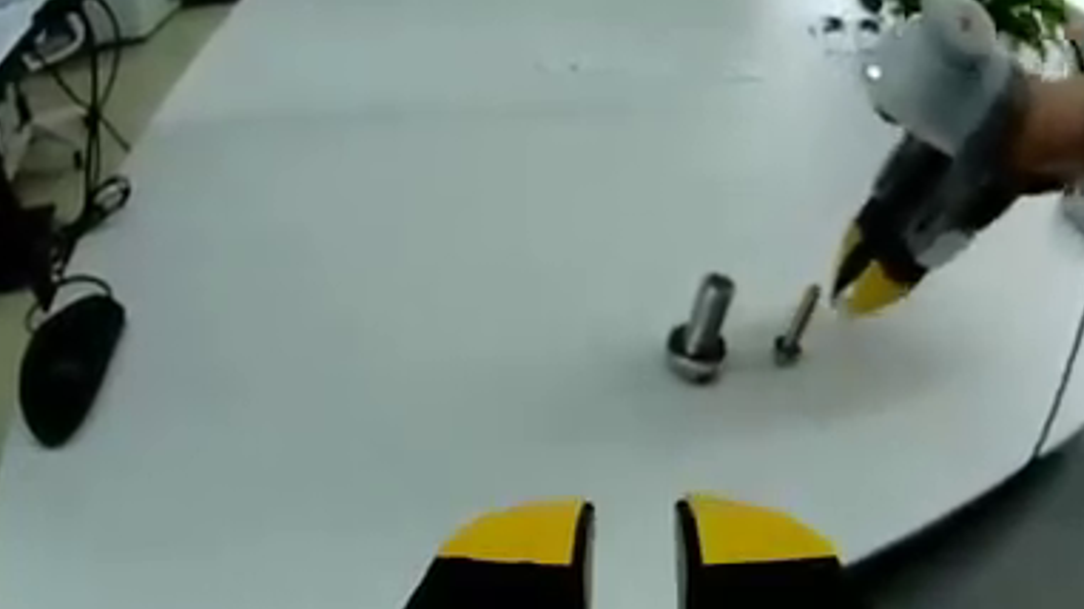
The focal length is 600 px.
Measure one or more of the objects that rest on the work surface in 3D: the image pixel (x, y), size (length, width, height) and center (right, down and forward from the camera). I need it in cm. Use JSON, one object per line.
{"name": "large metal bolt", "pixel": [695, 351], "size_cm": [3.6, 2.1, 6.7], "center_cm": [9.0, 2.0, 33.6]}

